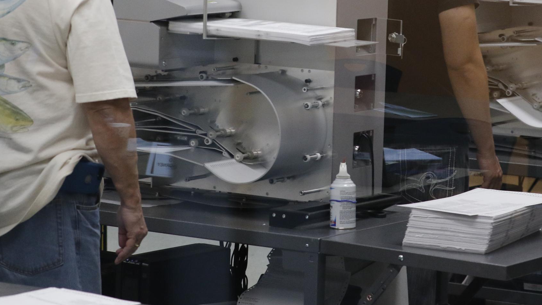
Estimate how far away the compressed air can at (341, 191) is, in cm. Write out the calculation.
Opposite edges: (342, 161), (342, 229)
Real size ≈ 15.2 cm
Apparent size = 229 - 161 = 68 px
Focal length ≈ 2180 px
Distance = focal length · real size / apparent size = 2180 · 15.2 / 68 = 487.3 cm
